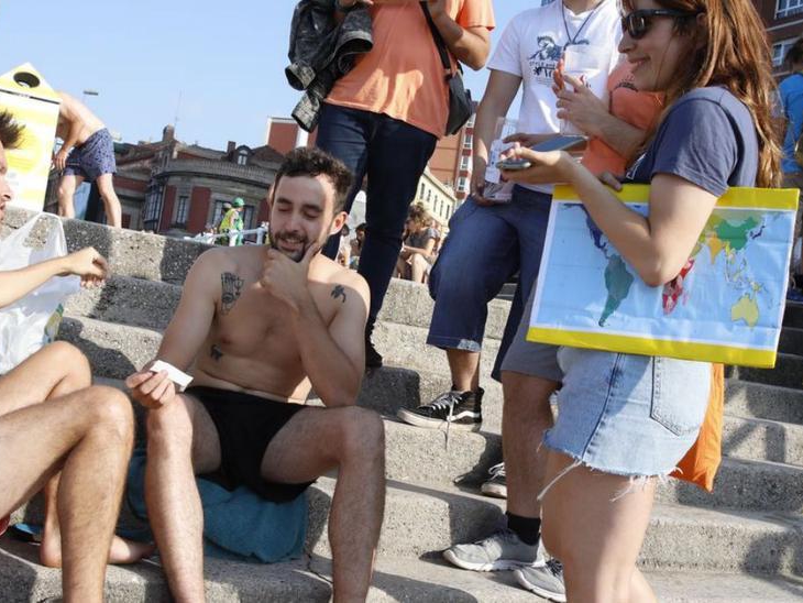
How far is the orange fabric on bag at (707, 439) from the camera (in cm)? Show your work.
Edge pixels: (723, 365), (680, 480)
Real size ~ 27.4 cm
Size in pixels = sqrt((723 - 680)**2 + (480 - 365)**2) = 123 px
Focal length ~ 1060 px
Depth = focal length * real size / size in pixels = 1060 * 27.4 / 123 = 236.1 cm
